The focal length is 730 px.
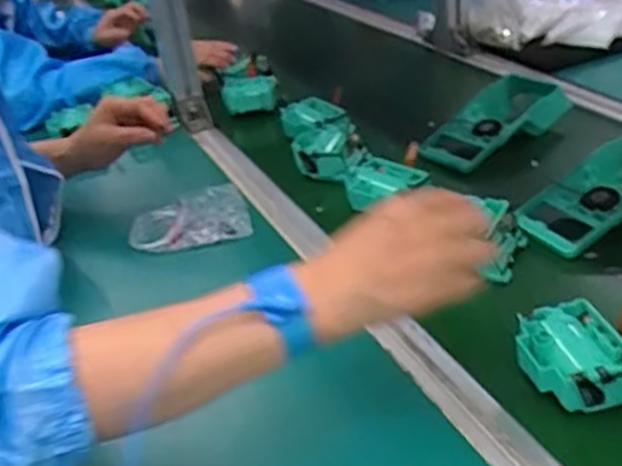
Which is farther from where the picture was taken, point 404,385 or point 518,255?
point 518,255

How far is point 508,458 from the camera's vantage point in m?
0.481

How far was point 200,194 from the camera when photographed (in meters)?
0.807

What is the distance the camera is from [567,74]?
3.799 ft

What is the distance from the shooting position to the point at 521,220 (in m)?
0.701

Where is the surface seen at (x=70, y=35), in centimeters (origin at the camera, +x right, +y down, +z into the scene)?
(-49.0, -40.2, 147.1)

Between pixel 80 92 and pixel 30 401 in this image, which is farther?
pixel 80 92

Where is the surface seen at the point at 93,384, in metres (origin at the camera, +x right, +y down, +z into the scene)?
(-0.122, 0.085, 0.410)

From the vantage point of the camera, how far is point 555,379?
0.499 metres

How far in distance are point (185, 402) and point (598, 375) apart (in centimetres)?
26.8

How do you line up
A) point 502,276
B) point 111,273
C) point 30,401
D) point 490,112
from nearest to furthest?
point 30,401, point 502,276, point 111,273, point 490,112

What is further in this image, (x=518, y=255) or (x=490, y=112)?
(x=490, y=112)

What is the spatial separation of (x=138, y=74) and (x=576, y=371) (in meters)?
0.892

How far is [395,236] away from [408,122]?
853 mm

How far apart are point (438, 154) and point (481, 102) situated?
0.414 ft

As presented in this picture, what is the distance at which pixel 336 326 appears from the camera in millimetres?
462

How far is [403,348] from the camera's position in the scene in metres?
0.578

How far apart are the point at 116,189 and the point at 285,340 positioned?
0.608m

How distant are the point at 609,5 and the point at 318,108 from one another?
0.529m

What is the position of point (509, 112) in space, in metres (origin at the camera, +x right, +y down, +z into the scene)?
(0.265, -0.161, 0.981)

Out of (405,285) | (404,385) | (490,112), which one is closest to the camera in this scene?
(405,285)

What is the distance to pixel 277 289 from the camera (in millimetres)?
436

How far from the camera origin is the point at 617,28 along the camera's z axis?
3.717 feet
